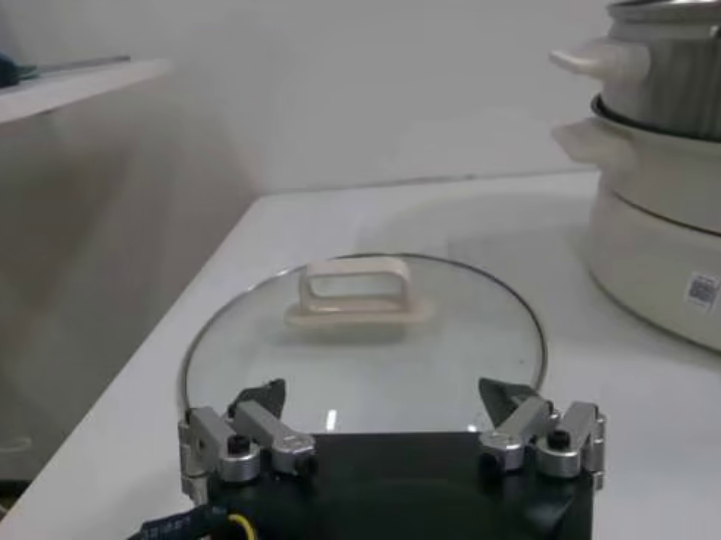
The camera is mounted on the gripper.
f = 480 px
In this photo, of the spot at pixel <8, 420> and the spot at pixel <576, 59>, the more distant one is the spot at pixel <8, 420>.
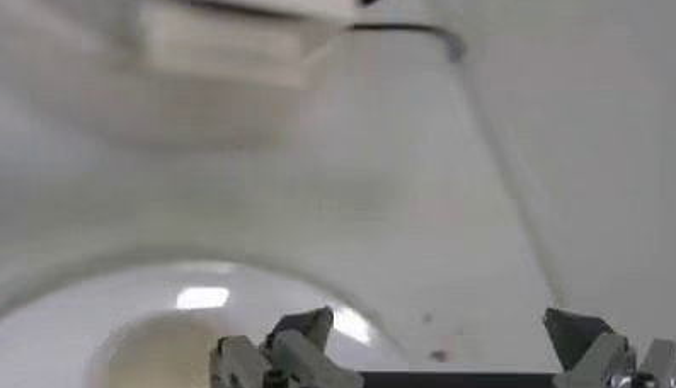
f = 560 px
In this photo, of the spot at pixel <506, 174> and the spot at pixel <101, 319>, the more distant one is the spot at pixel <506, 174>.
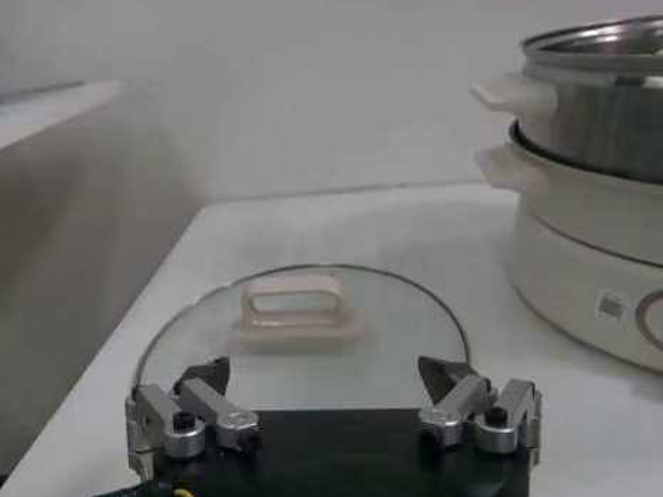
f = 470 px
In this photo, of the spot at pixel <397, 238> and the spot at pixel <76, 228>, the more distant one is the spot at pixel <76, 228>.
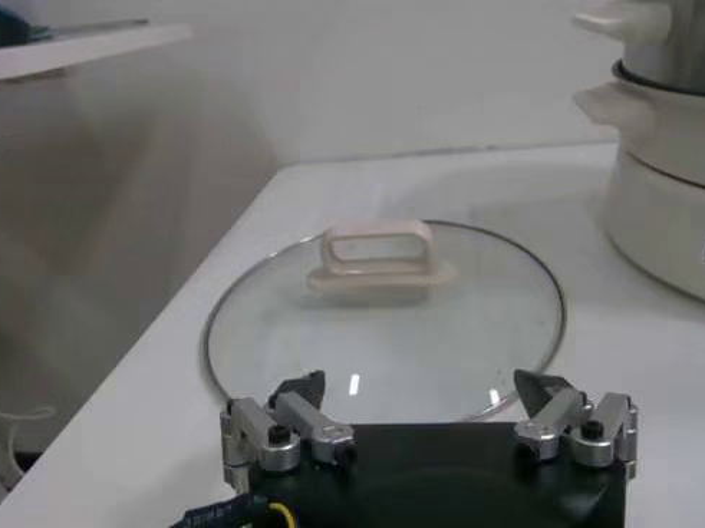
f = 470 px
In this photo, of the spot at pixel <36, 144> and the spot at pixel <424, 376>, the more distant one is the spot at pixel <36, 144>.
